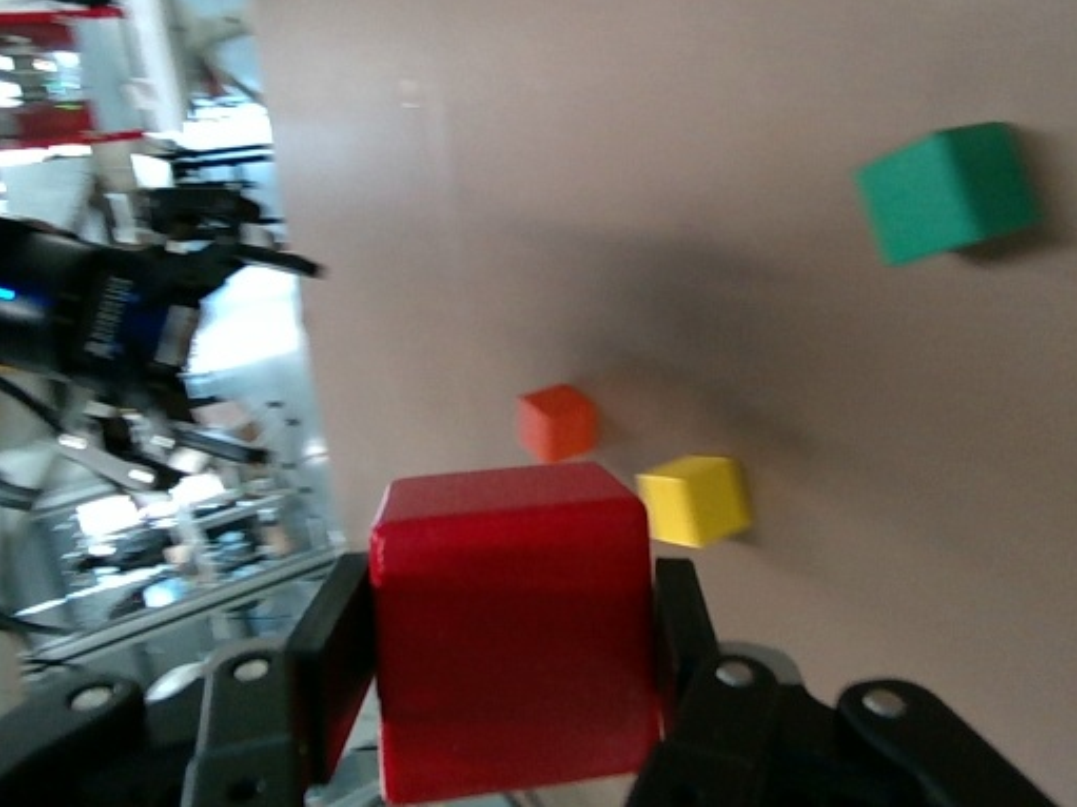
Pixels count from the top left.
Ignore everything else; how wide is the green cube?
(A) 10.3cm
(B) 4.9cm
(B) 4.9cm
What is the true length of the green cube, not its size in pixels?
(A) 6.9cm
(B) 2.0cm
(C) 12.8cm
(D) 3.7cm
(A) 6.9cm
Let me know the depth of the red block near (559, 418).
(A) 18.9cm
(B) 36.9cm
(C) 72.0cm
(C) 72.0cm
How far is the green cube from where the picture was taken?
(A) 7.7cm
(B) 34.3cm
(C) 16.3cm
(B) 34.3cm
